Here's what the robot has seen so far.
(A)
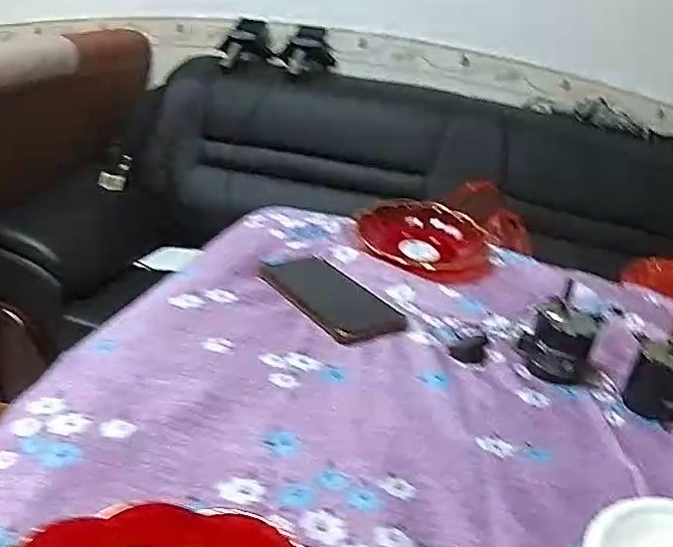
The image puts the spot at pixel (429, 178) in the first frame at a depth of 1541 millimeters.
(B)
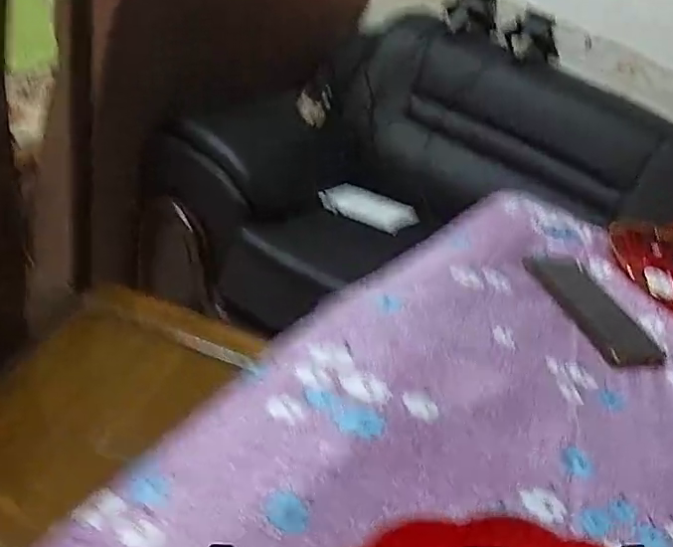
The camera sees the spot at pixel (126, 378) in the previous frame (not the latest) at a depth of 427 millimeters.
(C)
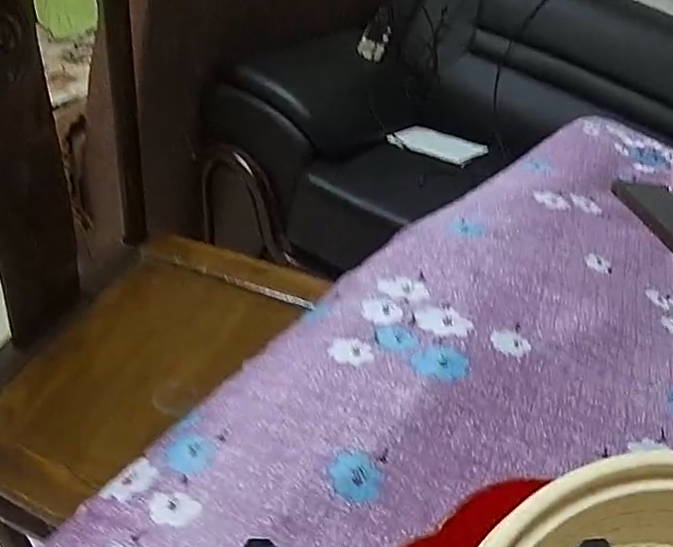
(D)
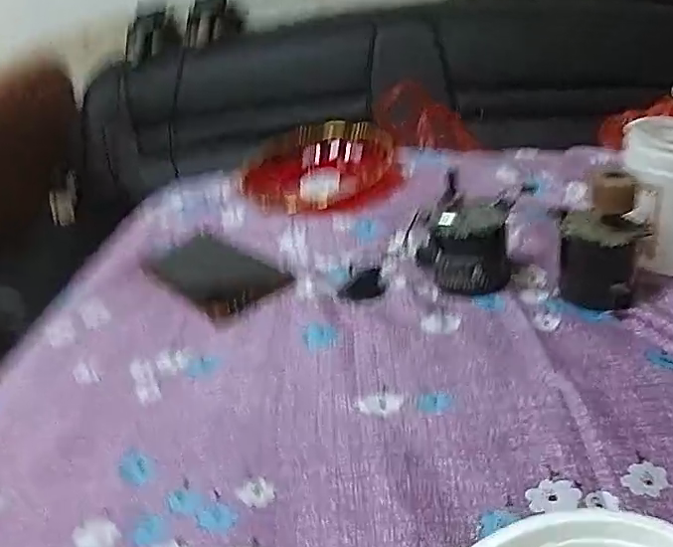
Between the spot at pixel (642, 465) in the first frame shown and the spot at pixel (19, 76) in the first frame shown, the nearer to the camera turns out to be the spot at pixel (642, 465) in the first frame shown.
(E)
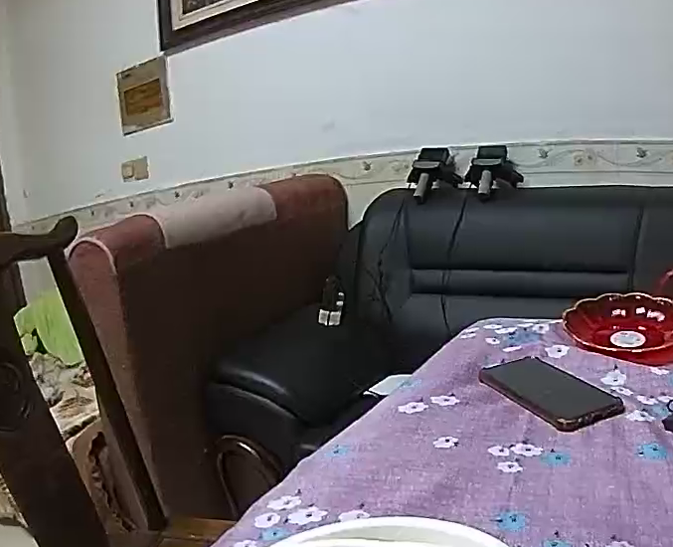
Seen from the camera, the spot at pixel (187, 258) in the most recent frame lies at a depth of 1447 millimeters.
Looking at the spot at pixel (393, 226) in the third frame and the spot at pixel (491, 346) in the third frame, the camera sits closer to the spot at pixel (491, 346) in the third frame.
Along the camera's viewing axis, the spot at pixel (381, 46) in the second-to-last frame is 1410 millimeters out.
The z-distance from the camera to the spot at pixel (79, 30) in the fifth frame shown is 2605 millimeters.
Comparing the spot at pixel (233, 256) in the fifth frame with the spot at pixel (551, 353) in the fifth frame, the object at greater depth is the spot at pixel (233, 256) in the fifth frame.
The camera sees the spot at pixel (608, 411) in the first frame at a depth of 474 millimeters.
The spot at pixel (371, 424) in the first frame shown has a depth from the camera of 424 millimeters.
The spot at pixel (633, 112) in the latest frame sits 1600 millimeters from the camera.
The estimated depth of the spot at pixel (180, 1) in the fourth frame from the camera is 1633 millimeters.
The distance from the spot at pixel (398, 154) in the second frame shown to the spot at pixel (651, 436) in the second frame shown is 1250 millimeters.
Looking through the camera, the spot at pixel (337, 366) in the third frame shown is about 273 millimeters away.
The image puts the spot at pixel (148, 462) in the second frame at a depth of 280 millimeters.
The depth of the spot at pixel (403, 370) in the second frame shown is 380 millimeters.
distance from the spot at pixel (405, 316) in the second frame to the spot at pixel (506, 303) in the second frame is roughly 113 millimeters
